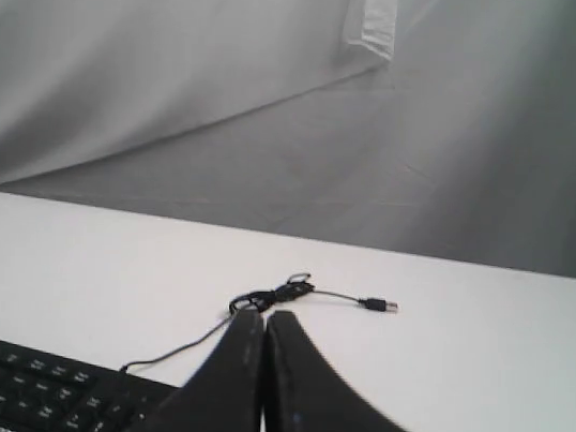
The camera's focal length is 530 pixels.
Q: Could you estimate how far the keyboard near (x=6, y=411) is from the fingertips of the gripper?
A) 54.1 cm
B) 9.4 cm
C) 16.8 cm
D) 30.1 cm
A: D) 30.1 cm
